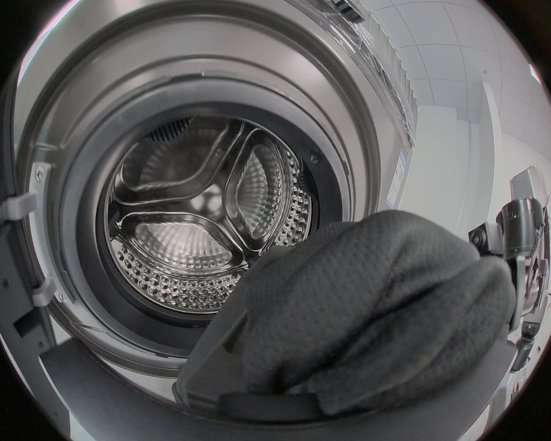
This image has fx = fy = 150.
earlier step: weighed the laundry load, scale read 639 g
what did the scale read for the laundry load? the scale read 639 g.
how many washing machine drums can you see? just one
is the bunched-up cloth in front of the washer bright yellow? no, the cloth is dark grey or black.
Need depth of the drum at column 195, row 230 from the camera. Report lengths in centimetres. 40.0 centimeters
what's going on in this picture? a wrist or gripper camera looks into an open front-loading washing machine with an empty-looking metal drum, with a dark bunched-up cloth in front of it.
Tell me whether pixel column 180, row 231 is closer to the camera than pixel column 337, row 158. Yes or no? No
